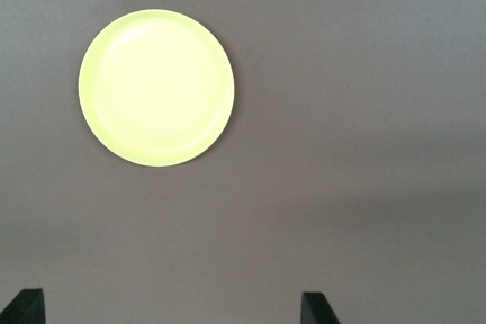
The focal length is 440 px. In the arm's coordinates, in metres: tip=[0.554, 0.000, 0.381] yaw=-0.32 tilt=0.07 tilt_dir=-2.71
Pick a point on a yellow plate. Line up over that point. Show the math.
Yellow plate: pixel (158, 88)
Where the gripper would land: (210, 143)
Offset right in the image: about -0.062 m
Offset up in the image: about 0.067 m
Image right, in the arm's axes = (cos(yaw), sin(yaw)) = (cos(-0.32), sin(-0.32)) = (0.949, -0.315)
Image up, in the arm's axes = (-sin(yaw), cos(yaw)) = (0.315, 0.949)
Move = offset right * image right + offset up * image up = -0.062 * (0.949, -0.315) + 0.067 * (0.315, 0.949) = (-0.038, 0.083) m
New position = tip + move = (0.554, 0.000) + (-0.038, 0.083) = (0.516, 0.083) m
Distance to move = sqrt((-0.038)^2 + 0.083^2) = 0.091 m
Lined up before moving (within 0.02 m)? 0.091 >= 0.02, so no
